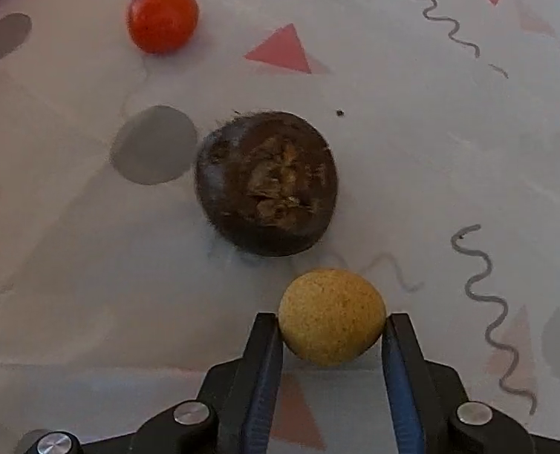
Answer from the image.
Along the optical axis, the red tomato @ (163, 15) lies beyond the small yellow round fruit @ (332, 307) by 4.4 cm.
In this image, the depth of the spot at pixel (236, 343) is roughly 12.9 cm.
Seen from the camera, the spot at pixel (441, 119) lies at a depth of 16.1 cm.
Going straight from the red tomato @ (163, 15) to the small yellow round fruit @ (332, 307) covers 11.9 cm.
